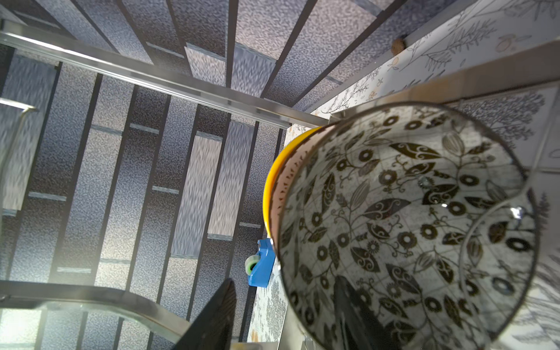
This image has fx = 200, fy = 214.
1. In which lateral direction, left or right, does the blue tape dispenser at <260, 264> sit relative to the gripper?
Left, as far as I can tell.
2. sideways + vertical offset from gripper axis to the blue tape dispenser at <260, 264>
Move 5.9 centimetres left and 32.8 centimetres down.
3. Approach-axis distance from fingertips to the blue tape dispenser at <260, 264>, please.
About 29.7 centimetres.
